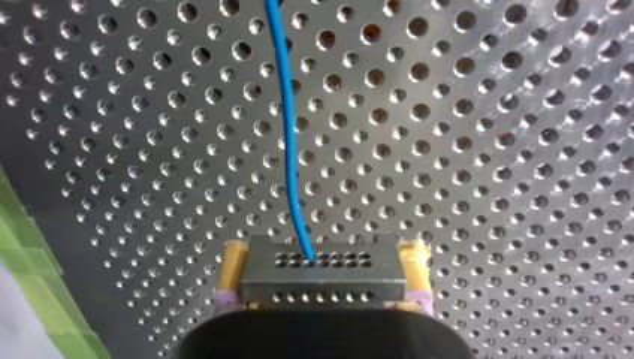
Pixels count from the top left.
The 3D distance between pixel (334, 111) and pixel (551, 162) comes to 11.2 cm.
The range from the camera to pixel (9, 308) is 35.3 cm.
The actual distance between pixel (72, 150) and pixel (464, 44) is close to 21.4 cm.
Looking through the camera, pixel (398, 36) is about 19.9 cm away.
Pixel (334, 111) lies at roughly 22.3 cm from the camera.
The 3D distance between pixel (174, 261) and pixel (398, 36) comes to 20.0 cm.
